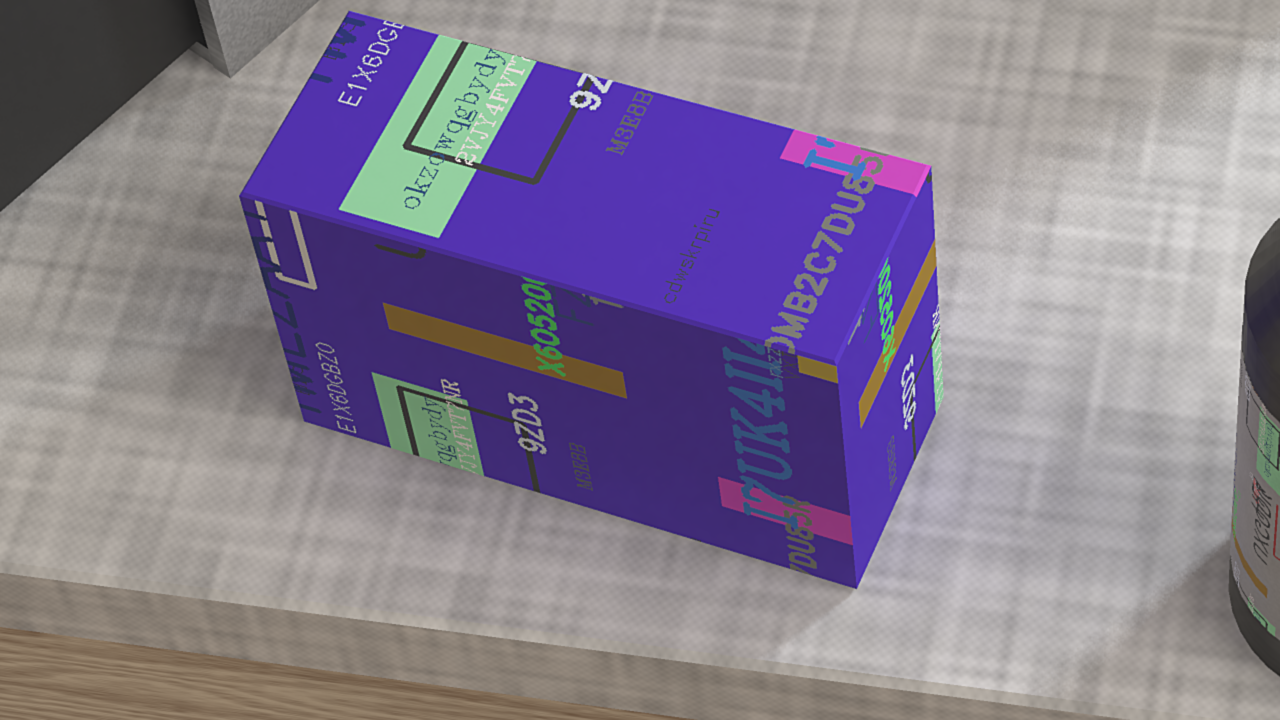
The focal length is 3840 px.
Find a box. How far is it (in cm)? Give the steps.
Pixel: (603, 293)
Edges: (247, 181), (942, 392)
Size in pixels = √((942 - 247)² + (392 - 181)²) = 726 px
Actual size ≈ 17.3 cm
Depth = focal length × actual size / size in pixels = 3840 × 17.3 / 726 = 91.5 cm
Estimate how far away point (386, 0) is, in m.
1.01
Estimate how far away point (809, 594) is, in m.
0.89
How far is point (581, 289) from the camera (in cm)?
83.3
